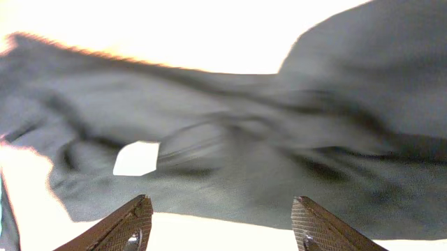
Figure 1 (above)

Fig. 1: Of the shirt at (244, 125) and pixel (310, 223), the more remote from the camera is the shirt at (244, 125).
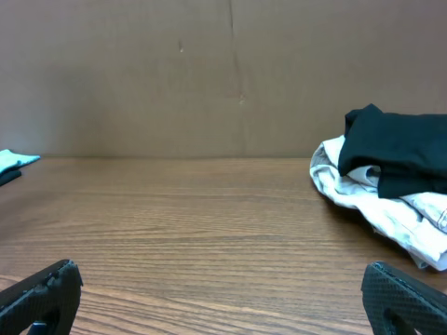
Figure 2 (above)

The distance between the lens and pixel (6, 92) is 708 mm.
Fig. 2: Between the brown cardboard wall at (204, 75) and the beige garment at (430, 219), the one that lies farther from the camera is the brown cardboard wall.
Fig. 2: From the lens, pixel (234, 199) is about 505 mm away.
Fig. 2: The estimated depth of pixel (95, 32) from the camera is 582 mm.
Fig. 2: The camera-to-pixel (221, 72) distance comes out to 570 mm.
